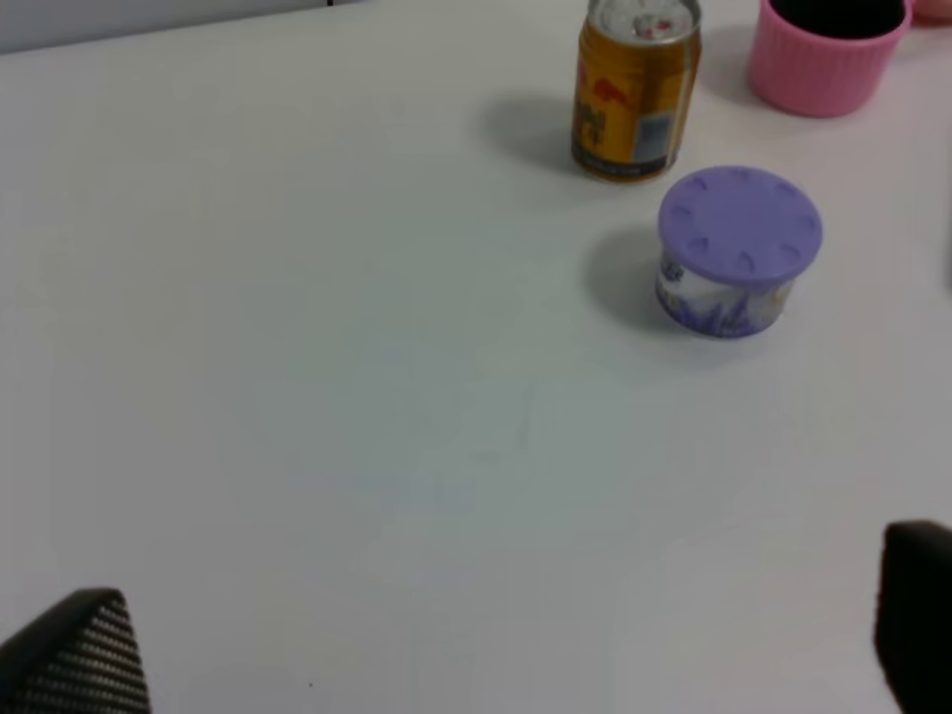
With respect to the gripper tips, the lateral displacement of the purple-lidded tub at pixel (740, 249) is 5 in right.
In its own frame, the gripper should go toward the gold drink can by 3 in right and 1 in up.
The range from the camera to the purple-lidded tub is 17 in.
The gold drink can sits 19 in from the camera.
